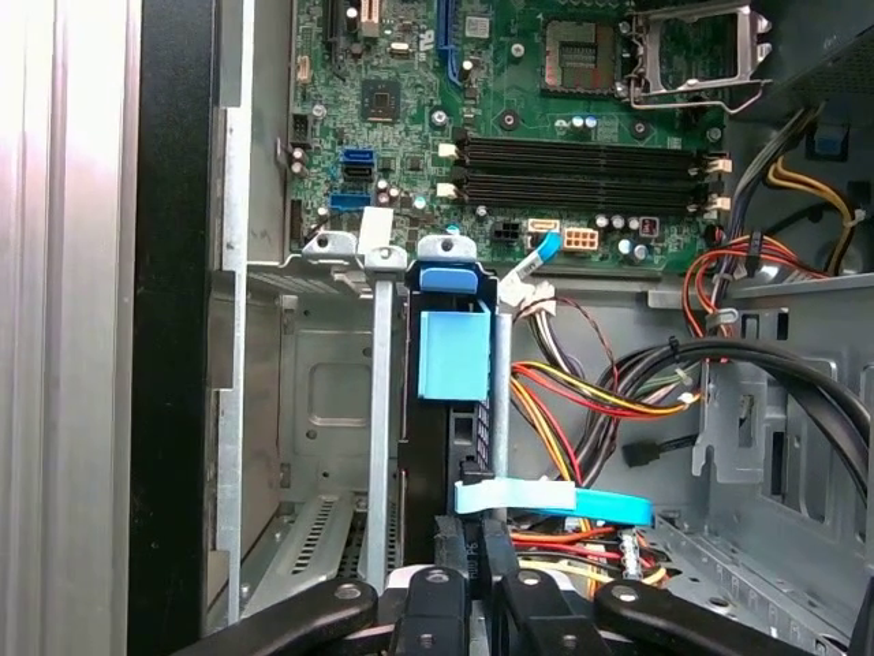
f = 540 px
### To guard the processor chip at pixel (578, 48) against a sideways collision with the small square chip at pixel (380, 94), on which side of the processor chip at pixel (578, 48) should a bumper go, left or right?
left

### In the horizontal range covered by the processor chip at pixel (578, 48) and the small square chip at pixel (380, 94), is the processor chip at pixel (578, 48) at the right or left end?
right

